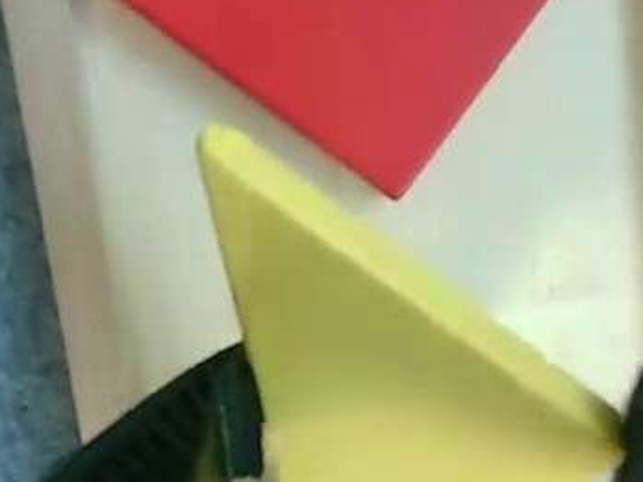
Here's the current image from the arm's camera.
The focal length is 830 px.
How far off is the large yellow triangle at x=403, y=403 from whoever took this picture (centimeters)?
10.8 centimetres, roughly.

Would you say the spot at x=571, y=466 is behind the spot at x=162, y=245, depth-wise, from the camera's view?
no

Range to the square wooden tray at x=52, y=236 (centimeters)?
14.0 centimetres from the camera.

